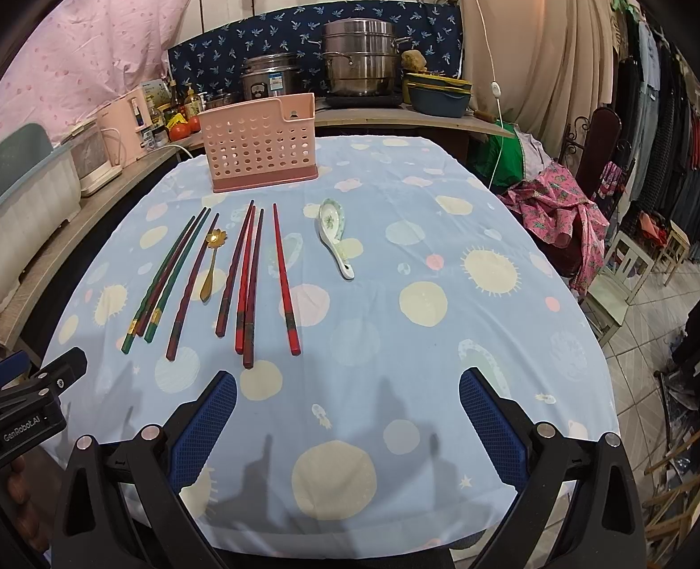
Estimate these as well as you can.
Question: Point (243, 485) closer than point (428, 393)?
A) No
B) Yes
Answer: B)

Question: Point (238, 477) closer than point (140, 191)?
A) No
B) Yes
Answer: B)

Question: What depth would a depth sensor at the camera report for point (265, 111)?
A) 345 millimeters
B) 190 millimeters
Answer: A)

Question: What is the distance between the camera and point (517, 226)?
A) 731 millimeters
B) 343 millimeters
C) 1558 millimeters
Answer: B)

Question: Give me the depth of point (302, 200).
A) 696 millimeters
B) 203 millimeters
C) 376 millimeters
D) 1290 millimeters
Answer: C)

